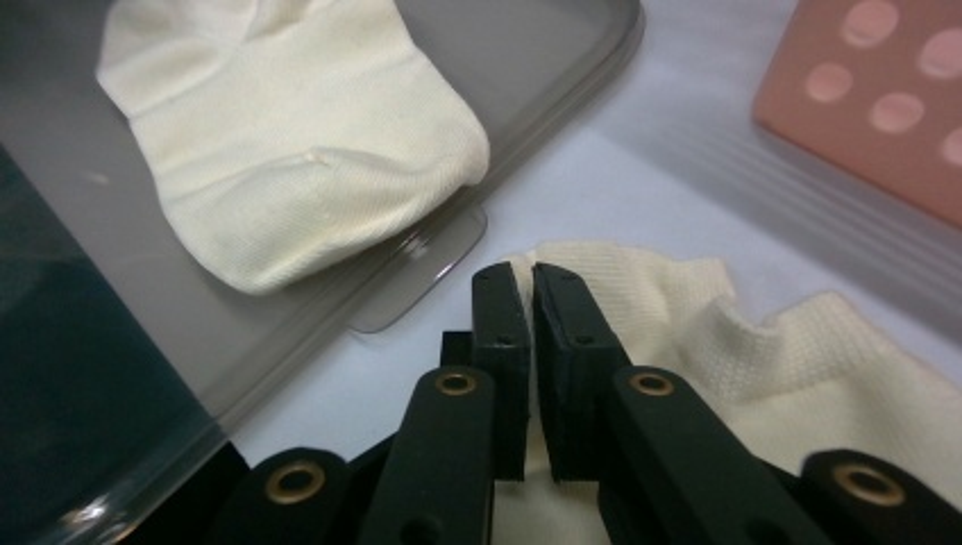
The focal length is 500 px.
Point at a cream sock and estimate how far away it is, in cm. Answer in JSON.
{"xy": [309, 132], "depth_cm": 13.4}
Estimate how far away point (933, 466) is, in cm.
7.6
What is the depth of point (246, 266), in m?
0.11
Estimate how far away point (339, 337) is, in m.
0.12
